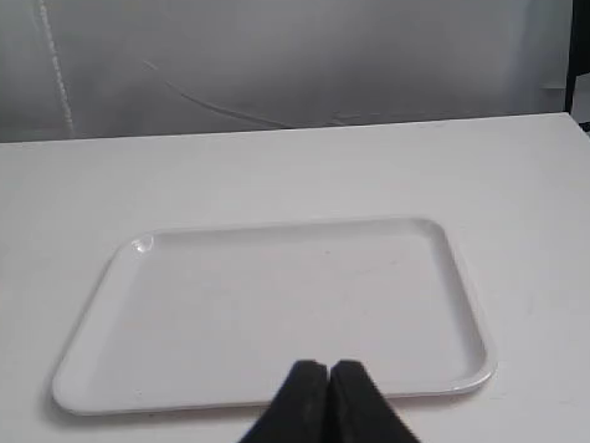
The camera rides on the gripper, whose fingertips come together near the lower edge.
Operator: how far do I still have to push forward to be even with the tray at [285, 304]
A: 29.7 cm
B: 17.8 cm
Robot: A
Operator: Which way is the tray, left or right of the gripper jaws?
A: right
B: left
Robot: B
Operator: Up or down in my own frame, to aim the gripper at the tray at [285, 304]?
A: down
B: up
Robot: A
